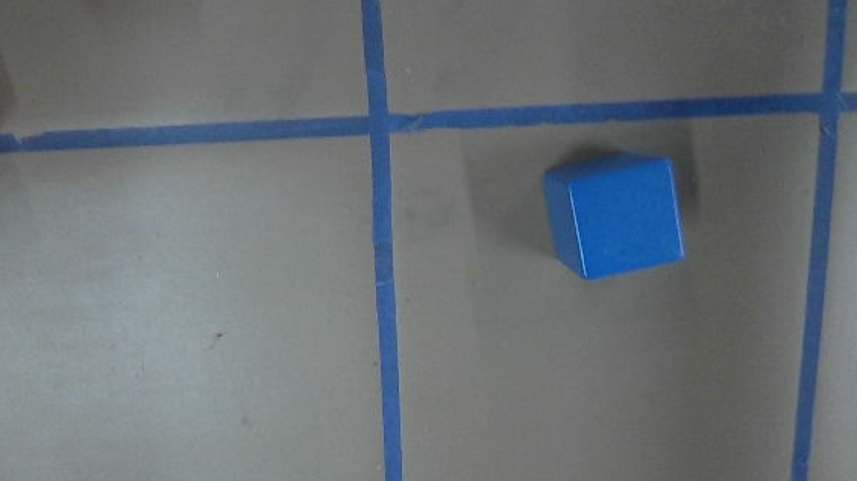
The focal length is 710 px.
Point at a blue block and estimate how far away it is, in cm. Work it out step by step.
Position in the image: (612, 205)
Opposite edges: (552, 227), (677, 202)
Apparent span = √((677 - 552)² + (227 - 202)²) = 127 px
Physical span ≈ 6.1 cm
Distance = focal length × physical span / apparent span = 710 × 6.1 / 127 = 34.1 cm
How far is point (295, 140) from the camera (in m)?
0.369
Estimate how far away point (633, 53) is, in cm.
36.2
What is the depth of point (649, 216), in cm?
32.9
